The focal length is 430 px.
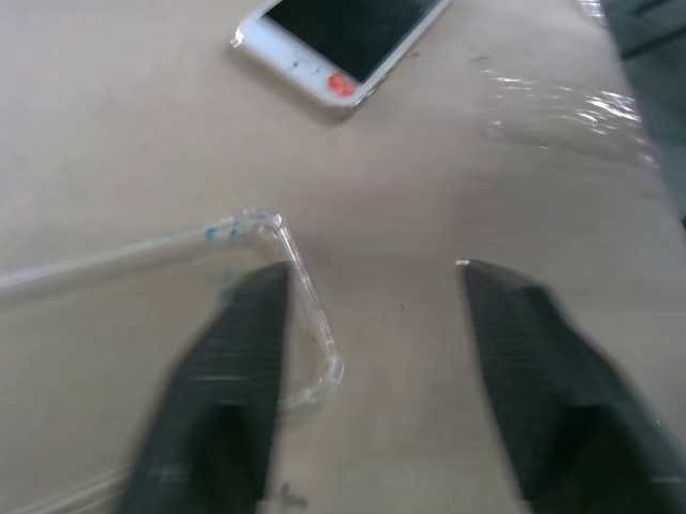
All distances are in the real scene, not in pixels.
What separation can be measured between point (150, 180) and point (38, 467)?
0.078 meters

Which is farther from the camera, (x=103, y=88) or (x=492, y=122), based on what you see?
(x=492, y=122)

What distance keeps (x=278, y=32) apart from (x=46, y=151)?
9.2cm

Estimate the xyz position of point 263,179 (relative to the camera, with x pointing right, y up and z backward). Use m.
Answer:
(-0.025, 0.025, -0.136)

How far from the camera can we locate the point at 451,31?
0.635ft

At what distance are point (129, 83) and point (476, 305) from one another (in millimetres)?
127

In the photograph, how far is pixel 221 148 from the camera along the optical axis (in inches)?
5.39

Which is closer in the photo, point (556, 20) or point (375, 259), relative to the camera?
point (375, 259)

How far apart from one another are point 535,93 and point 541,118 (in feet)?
0.049

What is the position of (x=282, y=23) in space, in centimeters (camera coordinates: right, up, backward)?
(-2.3, 9.1, -16.3)

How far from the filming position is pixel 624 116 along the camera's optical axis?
20.2 cm

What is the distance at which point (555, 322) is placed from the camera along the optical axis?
72 mm

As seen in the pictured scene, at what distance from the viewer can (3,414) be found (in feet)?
0.309

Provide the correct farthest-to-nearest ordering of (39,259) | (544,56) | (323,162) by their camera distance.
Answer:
(544,56) > (323,162) > (39,259)

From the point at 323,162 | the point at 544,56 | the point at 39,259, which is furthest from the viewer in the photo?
the point at 544,56

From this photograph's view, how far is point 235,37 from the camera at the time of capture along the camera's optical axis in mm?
156

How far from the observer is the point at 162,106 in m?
0.137

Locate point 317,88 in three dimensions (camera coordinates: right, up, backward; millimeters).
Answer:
(-9, 62, -156)

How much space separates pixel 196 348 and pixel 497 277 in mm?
66

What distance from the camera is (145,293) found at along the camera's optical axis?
11.2 centimetres

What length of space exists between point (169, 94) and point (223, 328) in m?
0.091

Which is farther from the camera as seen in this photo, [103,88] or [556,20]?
[556,20]

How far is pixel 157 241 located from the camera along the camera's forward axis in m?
0.119
